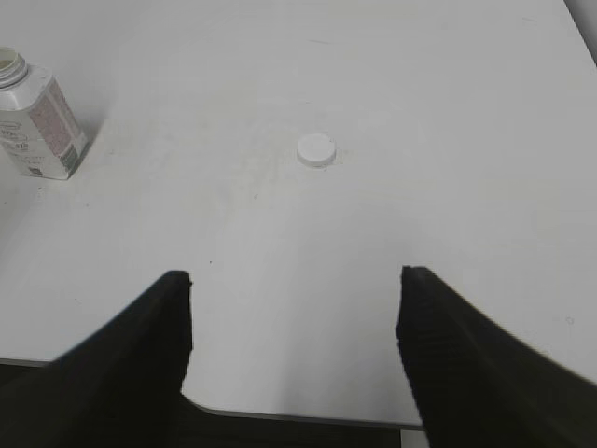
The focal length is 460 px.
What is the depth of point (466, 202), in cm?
43.7
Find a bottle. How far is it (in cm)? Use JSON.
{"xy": [42, 137], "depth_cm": 41.1}
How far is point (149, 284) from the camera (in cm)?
39.0
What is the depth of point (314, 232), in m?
0.419
